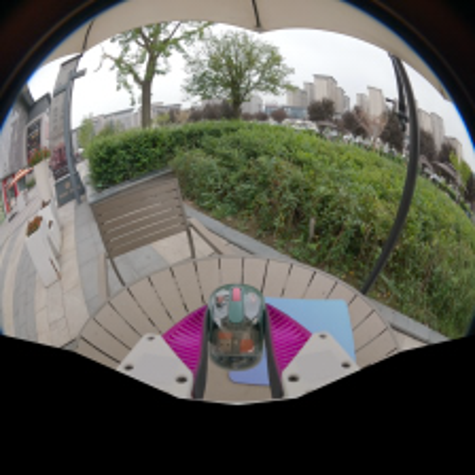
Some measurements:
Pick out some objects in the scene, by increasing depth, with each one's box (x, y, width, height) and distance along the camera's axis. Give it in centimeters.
1. blue mat: [229, 297, 127, 89], 36.2 cm
2. brown slatted chair: [89, 170, 144, 129], 81.8 cm

